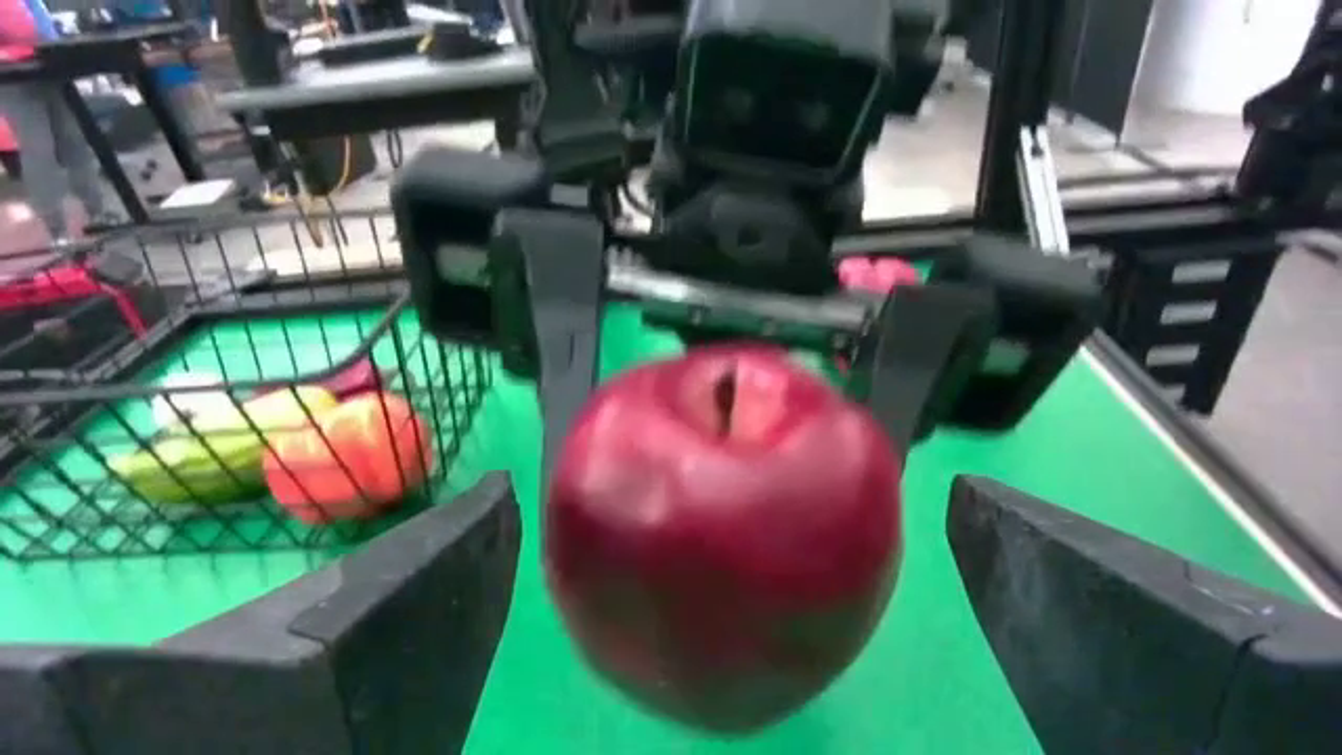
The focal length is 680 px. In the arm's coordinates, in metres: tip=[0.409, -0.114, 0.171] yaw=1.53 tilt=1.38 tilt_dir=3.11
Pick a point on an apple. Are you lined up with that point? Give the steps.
Apple: at (722, 533)
Spot straight below the gripper: (739, 502)
Offset right in the image ≈ -0.004 m
Offset up in the image ≈ -0.010 m
Image right, in the arm's axes = (cos(yaw), sin(yaw)) = (cos(1.53), sin(1.53)) = (0.041, 0.999)
Image up, in the arm's axes = (-sin(yaw), cos(yaw)) = (-0.999, 0.041)
Move = offset right × image right + offset up × image up = -0.004 × (0.041, 0.999) + (-0.010) × (-0.999, 0.041) = (0.010, -0.004) m
New position = tip + move = (0.409, -0.114) + (0.010, -0.004) = (0.419, -0.118) m
Length of the move = √(0.010² + (-0.004)²) = 0.011 m
Lined up (within 0.02 m)? 0.011 < 0.02, so yes
